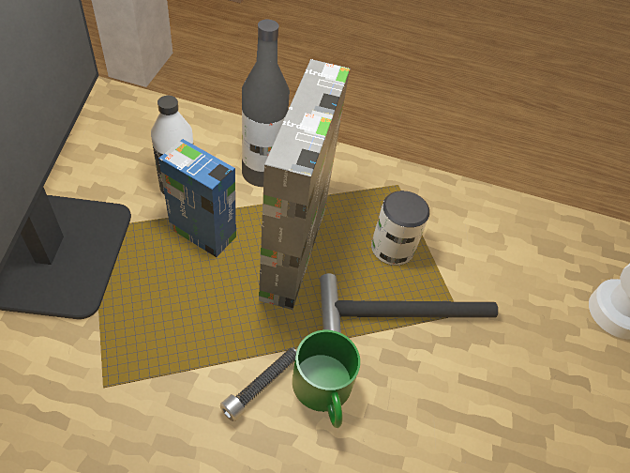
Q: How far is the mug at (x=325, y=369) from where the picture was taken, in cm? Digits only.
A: 83.0
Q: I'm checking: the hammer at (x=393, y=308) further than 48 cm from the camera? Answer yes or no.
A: yes
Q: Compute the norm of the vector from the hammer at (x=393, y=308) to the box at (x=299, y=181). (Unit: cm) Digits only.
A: 30.9
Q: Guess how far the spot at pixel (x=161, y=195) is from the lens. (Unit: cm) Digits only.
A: 99.8
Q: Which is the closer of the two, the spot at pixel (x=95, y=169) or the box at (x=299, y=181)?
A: box at (x=299, y=181)
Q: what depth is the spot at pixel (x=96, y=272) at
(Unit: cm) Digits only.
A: 88.0
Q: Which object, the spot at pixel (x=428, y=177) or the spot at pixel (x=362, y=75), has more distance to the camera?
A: spot at pixel (x=362, y=75)
